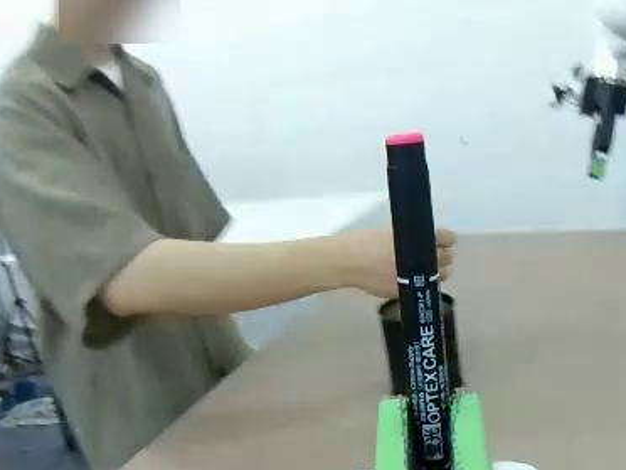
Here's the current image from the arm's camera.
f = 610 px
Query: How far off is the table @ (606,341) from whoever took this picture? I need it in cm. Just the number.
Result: 64.9
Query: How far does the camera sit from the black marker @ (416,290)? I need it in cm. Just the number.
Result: 12.3
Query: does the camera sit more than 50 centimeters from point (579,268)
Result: yes
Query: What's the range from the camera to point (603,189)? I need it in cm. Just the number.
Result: 187.8
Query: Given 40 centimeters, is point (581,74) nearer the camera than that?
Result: no
